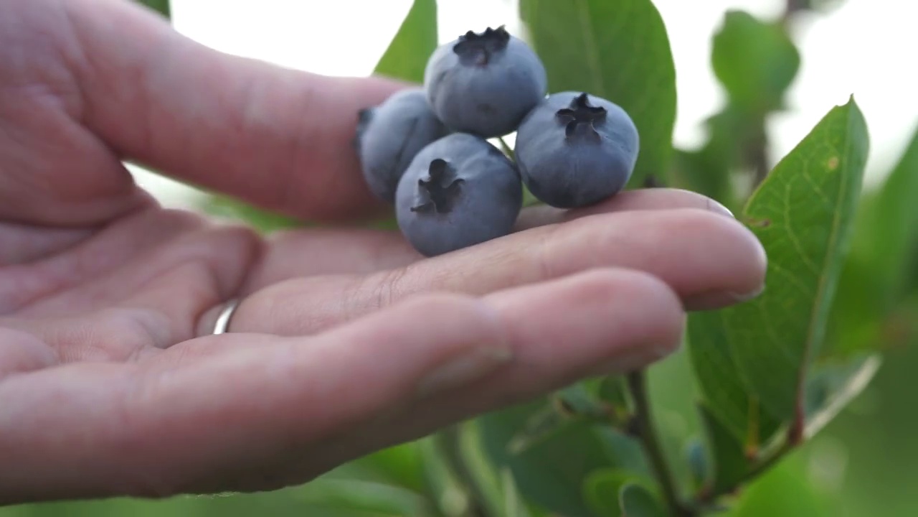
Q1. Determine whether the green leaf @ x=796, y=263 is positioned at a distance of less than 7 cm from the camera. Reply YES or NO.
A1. NO

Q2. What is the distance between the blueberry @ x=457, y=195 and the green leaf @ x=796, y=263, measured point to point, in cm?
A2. 4.7 cm

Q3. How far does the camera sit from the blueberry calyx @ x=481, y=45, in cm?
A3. 15.4 cm

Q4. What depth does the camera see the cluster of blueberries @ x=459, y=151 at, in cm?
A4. 15.3 cm

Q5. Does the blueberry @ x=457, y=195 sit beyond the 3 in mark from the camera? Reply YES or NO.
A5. YES

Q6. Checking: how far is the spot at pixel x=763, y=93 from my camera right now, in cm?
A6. 22.5 cm

